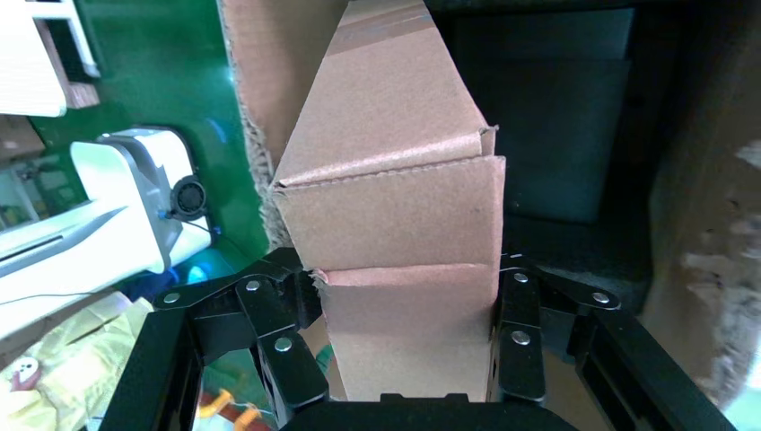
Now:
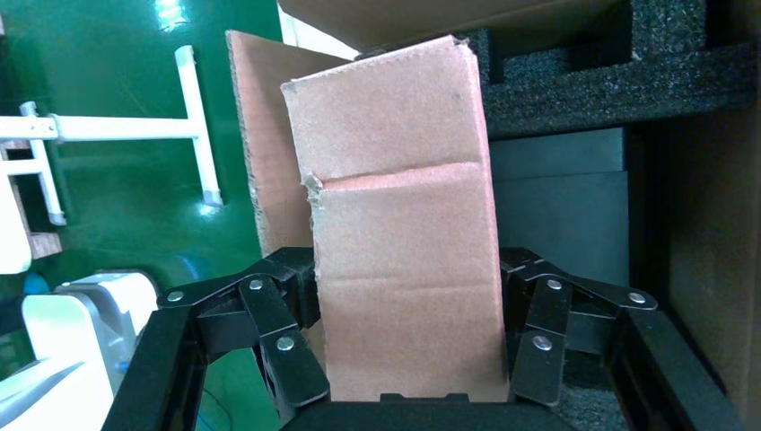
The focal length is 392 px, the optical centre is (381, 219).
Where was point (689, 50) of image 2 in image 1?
out of view
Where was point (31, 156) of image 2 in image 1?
[58, 0]
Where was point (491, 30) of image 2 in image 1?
out of view
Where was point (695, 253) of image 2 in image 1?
[677, 156]
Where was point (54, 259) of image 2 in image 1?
[93, 110]
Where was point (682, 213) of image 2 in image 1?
[682, 114]
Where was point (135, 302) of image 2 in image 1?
[168, 159]
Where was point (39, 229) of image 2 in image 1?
[76, 79]
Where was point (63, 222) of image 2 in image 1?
[97, 74]
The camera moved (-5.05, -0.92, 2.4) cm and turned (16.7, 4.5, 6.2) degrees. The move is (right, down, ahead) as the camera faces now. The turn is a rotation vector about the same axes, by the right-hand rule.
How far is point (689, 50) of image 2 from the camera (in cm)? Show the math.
Match in image 1: out of view, so can't triangulate
Estimated depth ≈ 24.7 cm
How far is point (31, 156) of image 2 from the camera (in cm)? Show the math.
Match in image 1: (58, 0)
Lens distortion: small
With the camera's turn undone = (58, 0) rotated by (-16.7, -4.5, -6.2) degrees = (24, 157)
Disparity in x = 24 - 31 = -7 px, too small to triangulate
Estimated depth ≈ 181.6 cm
